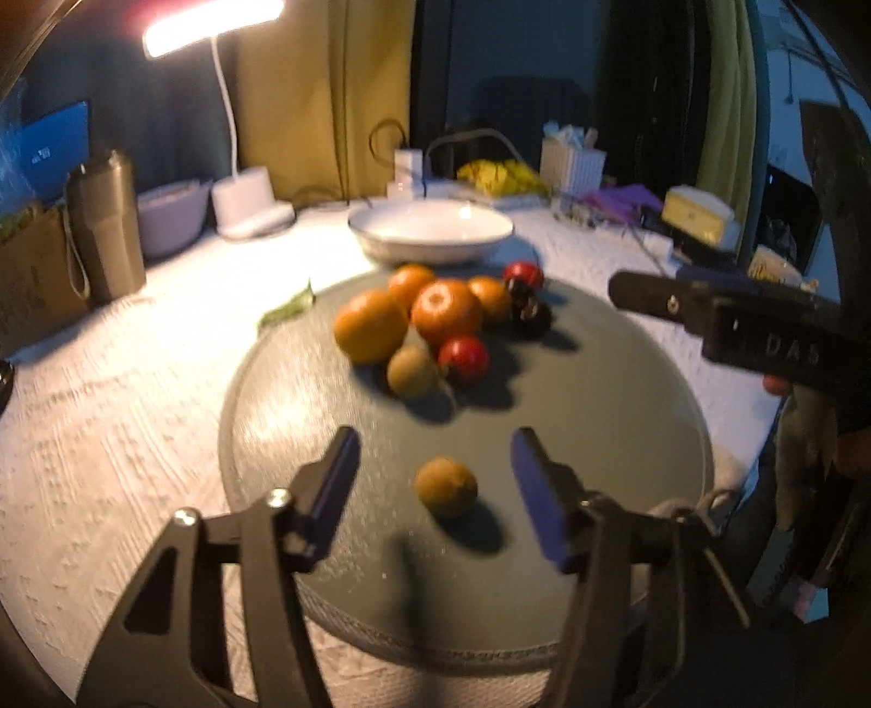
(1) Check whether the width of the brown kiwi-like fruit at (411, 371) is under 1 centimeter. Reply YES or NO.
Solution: NO
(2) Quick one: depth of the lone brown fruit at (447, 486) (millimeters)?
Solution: About 119 millimeters
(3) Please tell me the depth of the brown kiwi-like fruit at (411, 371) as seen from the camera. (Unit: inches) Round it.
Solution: About 7 inches
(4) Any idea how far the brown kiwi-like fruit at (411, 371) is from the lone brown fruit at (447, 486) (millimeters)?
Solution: About 67 millimeters
